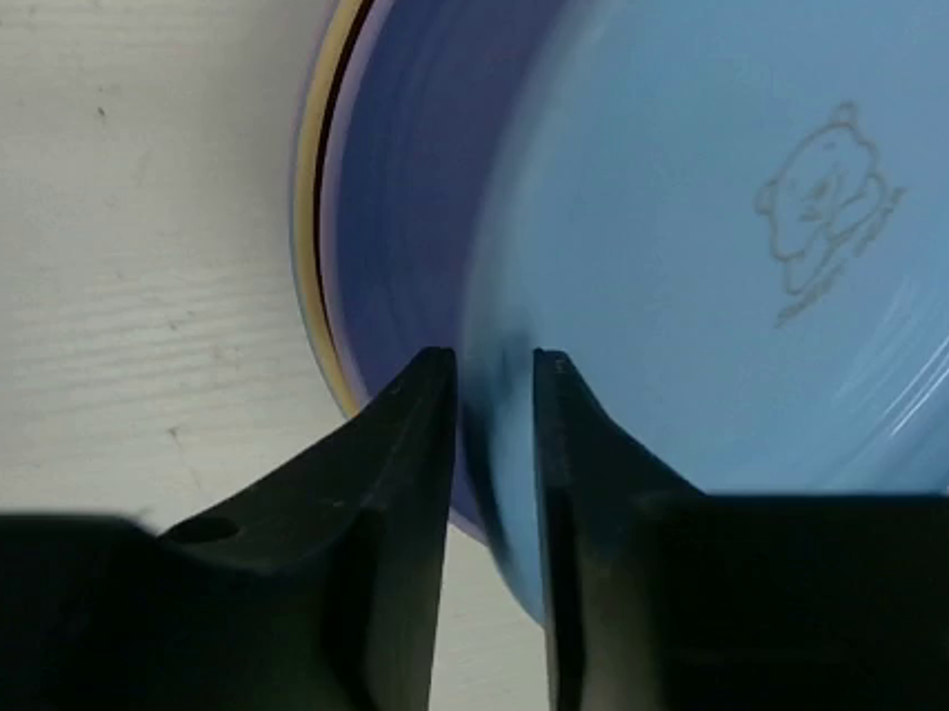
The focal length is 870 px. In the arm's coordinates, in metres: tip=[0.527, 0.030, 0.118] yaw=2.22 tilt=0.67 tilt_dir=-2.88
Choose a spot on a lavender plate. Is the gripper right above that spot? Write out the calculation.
Lavender plate: at (465, 103)
Spot straight below the gripper: (433, 281)
Gap right in the picture ≈ 0.007 m
Gap up in the picture ≈ 0.040 m
Picture right, in the arm's axes = (cos(yaw), sin(yaw)) = (cos(2.22), sin(2.22)) = (-0.605, 0.797)
Picture up, in the arm's axes = (-sin(yaw), cos(yaw)) = (-0.797, -0.605)
Move = gap right · picture right + gap up · picture up = 0.007 · (-0.605, 0.797) + 0.040 · (-0.797, -0.605) = (-0.036, -0.019) m
New position = tip + move = (0.527, 0.030) + (-0.036, -0.019) = (0.491, 0.011) m
Distance to move = √((-0.036)² + (-0.019)²) = 0.041 m
Lined up (within 0.02 m)? 0.041 ≥ 0.02, so no
